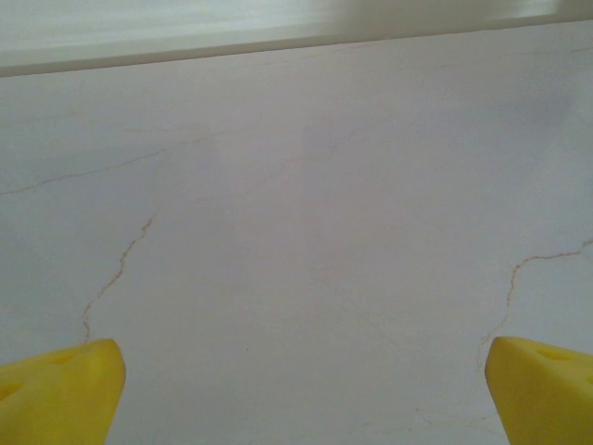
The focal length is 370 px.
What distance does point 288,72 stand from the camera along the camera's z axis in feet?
1.13

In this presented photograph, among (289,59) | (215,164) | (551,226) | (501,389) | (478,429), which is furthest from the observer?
(289,59)

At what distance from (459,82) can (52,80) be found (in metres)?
0.39

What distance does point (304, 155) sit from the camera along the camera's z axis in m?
0.26

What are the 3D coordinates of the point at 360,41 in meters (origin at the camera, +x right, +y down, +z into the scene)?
(0.074, -0.210, 0.421)

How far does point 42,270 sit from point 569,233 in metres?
0.30

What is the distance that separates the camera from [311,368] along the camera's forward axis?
0.16m

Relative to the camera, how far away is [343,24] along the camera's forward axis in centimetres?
40.6

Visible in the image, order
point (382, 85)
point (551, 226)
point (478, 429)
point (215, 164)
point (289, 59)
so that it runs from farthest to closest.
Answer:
point (289, 59) → point (382, 85) → point (215, 164) → point (551, 226) → point (478, 429)

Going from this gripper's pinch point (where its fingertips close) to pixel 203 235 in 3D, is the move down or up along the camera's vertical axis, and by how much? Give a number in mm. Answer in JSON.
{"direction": "up", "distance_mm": 27}

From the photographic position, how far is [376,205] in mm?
226

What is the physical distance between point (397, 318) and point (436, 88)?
9.00 inches

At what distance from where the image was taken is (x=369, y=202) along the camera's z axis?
0.748 ft

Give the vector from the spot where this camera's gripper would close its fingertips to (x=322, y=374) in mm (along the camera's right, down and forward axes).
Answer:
(10, 32, 66)

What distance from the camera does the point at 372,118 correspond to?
29.0 cm

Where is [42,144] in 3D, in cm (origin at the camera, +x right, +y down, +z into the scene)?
(-20.0, -6.1, 28.3)

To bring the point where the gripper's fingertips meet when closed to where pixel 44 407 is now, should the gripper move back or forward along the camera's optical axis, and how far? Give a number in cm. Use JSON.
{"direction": "back", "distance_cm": 2.6}

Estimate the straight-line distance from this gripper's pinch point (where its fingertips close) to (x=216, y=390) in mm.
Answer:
82

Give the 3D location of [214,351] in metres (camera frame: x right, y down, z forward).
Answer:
(-0.038, 0.060, 0.168)

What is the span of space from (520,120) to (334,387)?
25.1 centimetres

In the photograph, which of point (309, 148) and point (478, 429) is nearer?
point (478, 429)

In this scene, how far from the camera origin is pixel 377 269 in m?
0.20

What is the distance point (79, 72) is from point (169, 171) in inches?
8.06

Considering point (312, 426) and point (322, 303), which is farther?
point (322, 303)

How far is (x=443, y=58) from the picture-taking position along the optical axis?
354 millimetres

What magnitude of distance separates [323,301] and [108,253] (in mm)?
126

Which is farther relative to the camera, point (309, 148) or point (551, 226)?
point (309, 148)
